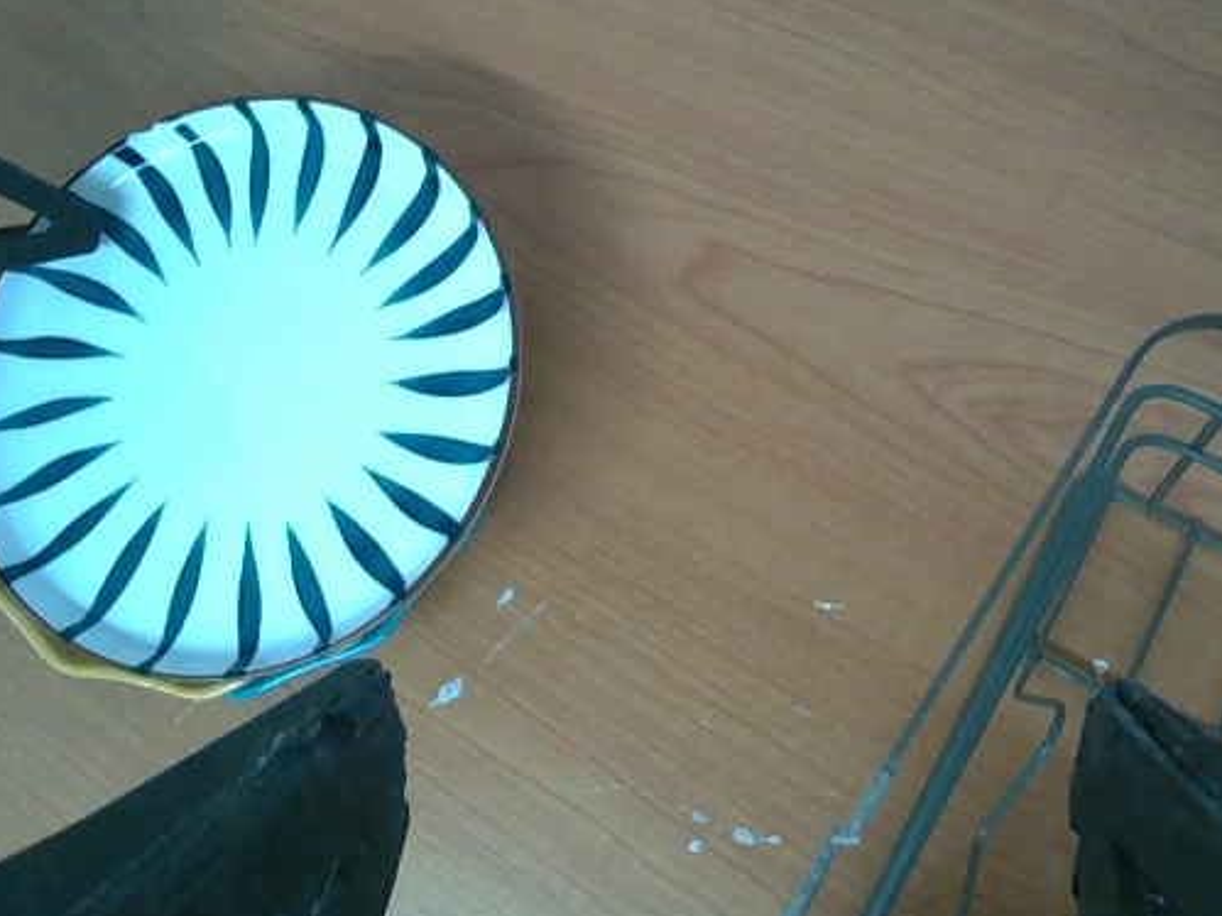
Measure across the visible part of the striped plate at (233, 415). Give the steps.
Physical size ≈ 20.0 cm
Opposite edges: (237, 104), (237, 674)
Size in pixels = 674 - 104 = 570 px
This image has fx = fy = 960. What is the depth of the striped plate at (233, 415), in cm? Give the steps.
Distance from the camera = focal length · physical size / size in pixels = 960 · 20.0 / 570 = 33.7 cm
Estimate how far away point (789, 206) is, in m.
0.37
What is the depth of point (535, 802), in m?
0.33
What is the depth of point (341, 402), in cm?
32.7
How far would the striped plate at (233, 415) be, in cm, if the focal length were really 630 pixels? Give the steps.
Distance from the camera = focal length · physical size / size in pixels = 630 · 20.0 / 570 = 22.1 cm
